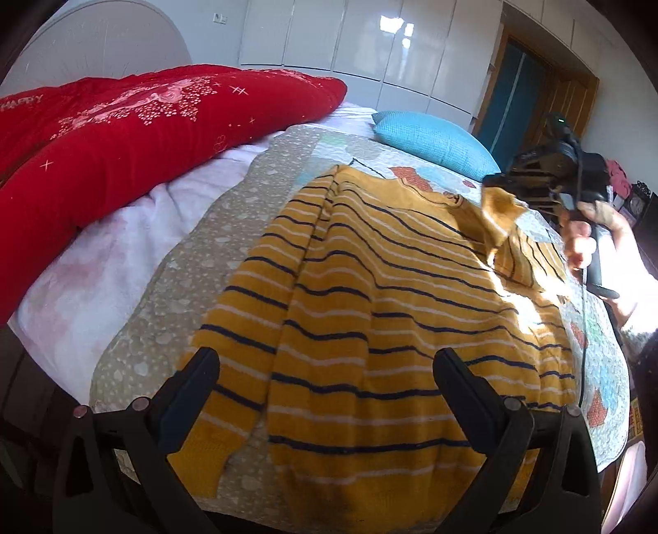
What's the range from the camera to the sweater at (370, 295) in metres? 0.222 meters from the camera.
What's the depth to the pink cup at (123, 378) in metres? There isn't a pink cup in this view.
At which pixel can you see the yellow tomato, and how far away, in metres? I can't find the yellow tomato in this picture.
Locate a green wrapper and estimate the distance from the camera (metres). I'd need a view that shows the green wrapper, and this one doesn't.
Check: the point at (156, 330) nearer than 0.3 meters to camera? yes
